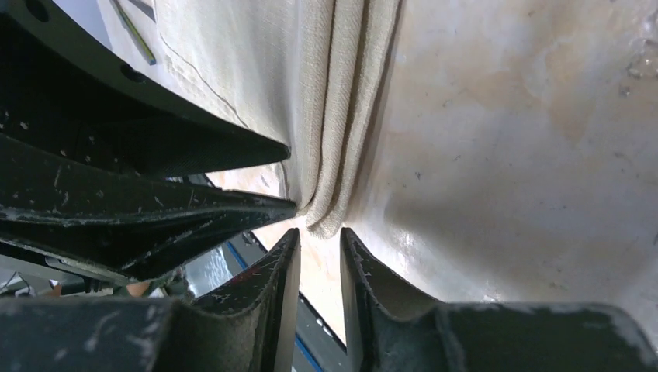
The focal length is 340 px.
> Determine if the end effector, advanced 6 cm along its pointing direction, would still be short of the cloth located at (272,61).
yes
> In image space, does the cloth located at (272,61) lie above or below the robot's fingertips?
above
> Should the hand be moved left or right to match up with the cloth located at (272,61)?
left
